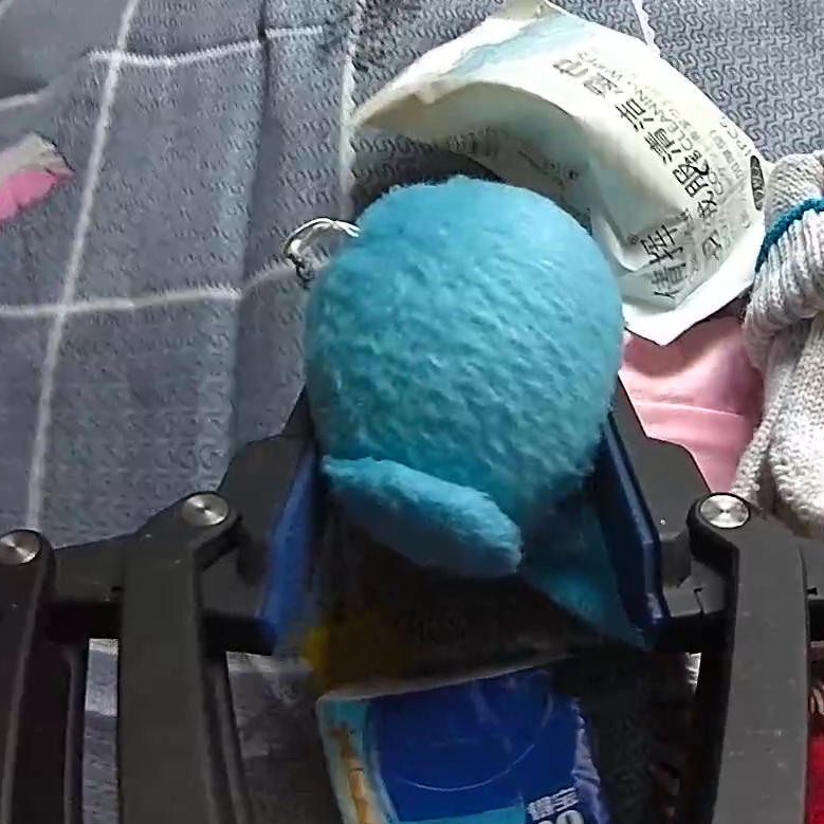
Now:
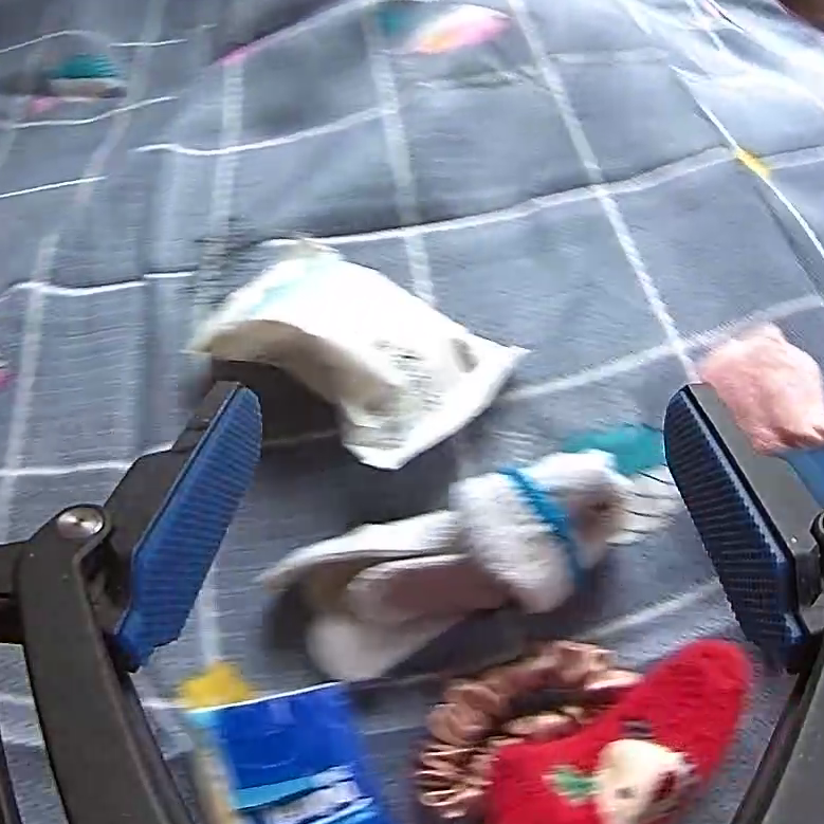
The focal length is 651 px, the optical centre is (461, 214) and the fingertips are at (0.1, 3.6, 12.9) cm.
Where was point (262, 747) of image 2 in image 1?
[441, 760]
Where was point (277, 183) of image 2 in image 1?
out of view
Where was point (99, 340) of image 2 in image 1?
[195, 120]
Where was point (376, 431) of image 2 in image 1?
[647, 279]
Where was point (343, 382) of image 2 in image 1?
[599, 194]
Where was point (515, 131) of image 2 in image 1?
out of view
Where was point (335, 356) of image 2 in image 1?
[590, 151]
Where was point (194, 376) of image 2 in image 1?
[340, 162]
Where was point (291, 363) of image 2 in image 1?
[505, 158]
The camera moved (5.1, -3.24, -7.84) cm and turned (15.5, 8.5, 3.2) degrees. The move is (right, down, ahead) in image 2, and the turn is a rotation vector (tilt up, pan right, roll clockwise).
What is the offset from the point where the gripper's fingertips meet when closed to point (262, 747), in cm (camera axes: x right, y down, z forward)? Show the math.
Match in image 1: (441, 760)
Lens distortion: too large to triangulate
Estimated depth ≈ 13.7 cm
Right of the camera ≈ -5.9 cm
Down from the camera ≈ 15.7 cm
From the fingertips = (right, down, depth) - fingertips = (-5.9, 15.7, 13.7) - (0.1, 3.6, 12.9) = (-6.0, 12.1, 0.8) cm
Is that point where the fingertips would close? no
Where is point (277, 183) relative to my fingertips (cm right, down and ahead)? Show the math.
Match in image 1: out of view, so can't triangulate
Estimated depth ≈ 36.3 cm
Right of the camera ≈ -10.5 cm
Down from the camera ≈ -1.8 cm
From the fingertips = (right, down, depth) - fingertips = (-10.5, -1.8, 36.3) - (0.1, 3.6, 12.9) = (-10.6, -5.4, 23.4) cm
Is that point where the fingertips would close? no
